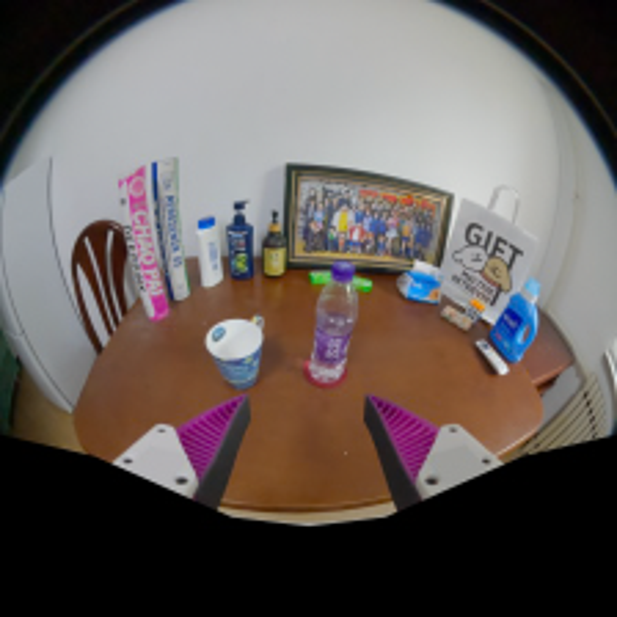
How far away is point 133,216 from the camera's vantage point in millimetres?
371

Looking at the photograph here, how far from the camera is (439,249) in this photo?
2.670ft

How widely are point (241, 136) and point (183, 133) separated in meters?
0.215

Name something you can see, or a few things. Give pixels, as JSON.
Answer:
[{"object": "white-and-blue cup", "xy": [238, 351]}]

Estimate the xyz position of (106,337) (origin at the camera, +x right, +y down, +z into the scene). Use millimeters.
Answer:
(-1061, 158, 894)

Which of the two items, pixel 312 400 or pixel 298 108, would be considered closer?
pixel 312 400

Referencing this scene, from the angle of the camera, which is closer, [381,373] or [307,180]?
[381,373]

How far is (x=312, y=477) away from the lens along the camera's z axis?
0.965 ft

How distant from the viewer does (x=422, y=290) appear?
699 mm

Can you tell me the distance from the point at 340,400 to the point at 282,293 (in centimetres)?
36.4

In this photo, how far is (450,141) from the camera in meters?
0.629

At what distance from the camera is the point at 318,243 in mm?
770

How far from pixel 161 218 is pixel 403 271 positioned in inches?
31.47

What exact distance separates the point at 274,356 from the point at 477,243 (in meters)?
0.693

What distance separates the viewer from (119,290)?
0.702 metres

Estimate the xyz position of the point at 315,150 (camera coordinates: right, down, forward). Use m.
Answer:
(0.017, -0.509, 0.660)

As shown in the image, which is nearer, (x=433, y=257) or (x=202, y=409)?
(x=202, y=409)

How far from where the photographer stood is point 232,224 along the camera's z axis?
0.634 metres
